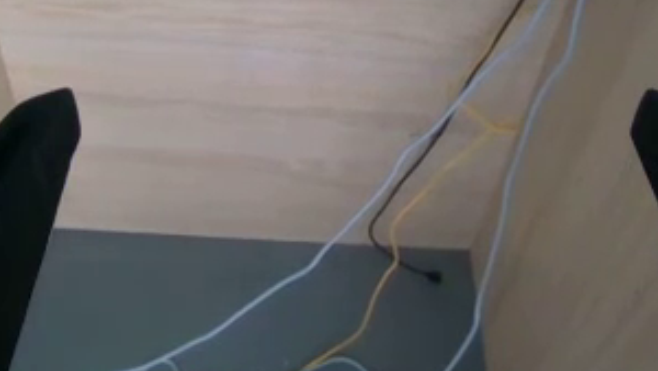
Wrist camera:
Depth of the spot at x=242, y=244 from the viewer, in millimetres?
The z-distance from the camera to the spot at x=242, y=244 is 1359 millimetres.
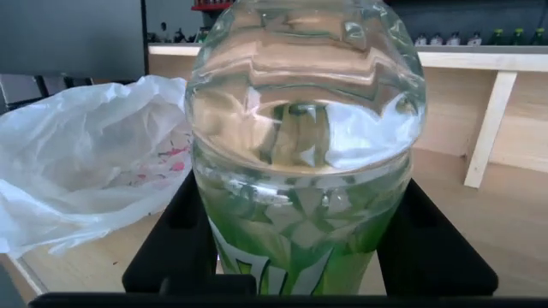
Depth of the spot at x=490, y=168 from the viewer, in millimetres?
The z-distance from the camera to the spot at x=490, y=168 is 440 millimetres.
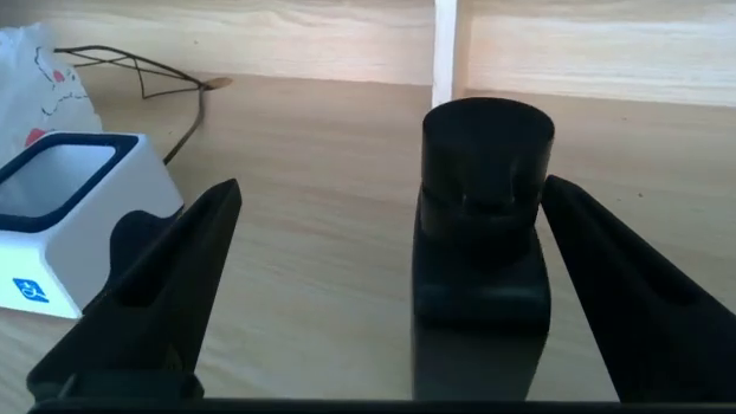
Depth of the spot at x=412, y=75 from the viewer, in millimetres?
The z-distance from the camera to the spot at x=412, y=75 is 470 millimetres.
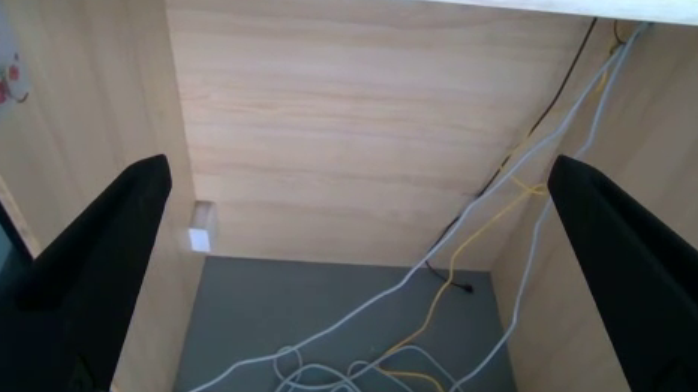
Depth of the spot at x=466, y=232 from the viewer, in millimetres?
The z-distance from the camera to the spot at x=466, y=232 is 1264 millimetres.
